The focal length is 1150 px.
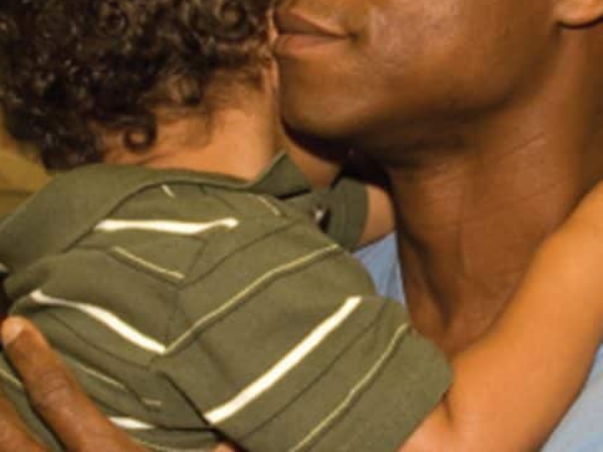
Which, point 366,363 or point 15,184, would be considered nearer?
point 366,363

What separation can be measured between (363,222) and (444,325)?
22 centimetres

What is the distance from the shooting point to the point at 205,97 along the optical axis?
1073 mm

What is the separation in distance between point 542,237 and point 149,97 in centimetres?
39

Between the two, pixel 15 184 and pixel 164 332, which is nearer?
pixel 164 332

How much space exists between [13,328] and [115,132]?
227 mm

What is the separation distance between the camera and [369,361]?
2.72 feet

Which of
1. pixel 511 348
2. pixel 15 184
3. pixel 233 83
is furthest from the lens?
pixel 15 184

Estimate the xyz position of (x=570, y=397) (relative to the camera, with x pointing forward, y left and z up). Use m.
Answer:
(0.83, -0.19, -0.12)

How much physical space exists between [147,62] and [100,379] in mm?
300

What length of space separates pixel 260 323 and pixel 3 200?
4.48ft

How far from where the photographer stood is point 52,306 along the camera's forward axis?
3.17ft

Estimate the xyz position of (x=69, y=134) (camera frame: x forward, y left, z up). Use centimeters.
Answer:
(112, 23, 9)

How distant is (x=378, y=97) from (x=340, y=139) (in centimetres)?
5

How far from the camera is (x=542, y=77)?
0.88 metres

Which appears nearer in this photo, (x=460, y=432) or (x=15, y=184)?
(x=460, y=432)

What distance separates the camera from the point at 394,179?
0.98m

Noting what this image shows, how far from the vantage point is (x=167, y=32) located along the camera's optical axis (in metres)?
1.04

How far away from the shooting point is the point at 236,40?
1.04m

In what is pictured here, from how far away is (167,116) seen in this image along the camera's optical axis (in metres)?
1.08

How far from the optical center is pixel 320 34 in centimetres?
86

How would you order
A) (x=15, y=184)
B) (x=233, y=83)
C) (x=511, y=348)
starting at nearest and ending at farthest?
(x=511, y=348) → (x=233, y=83) → (x=15, y=184)

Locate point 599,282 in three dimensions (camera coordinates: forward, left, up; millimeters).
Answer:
(831, -213, -40)
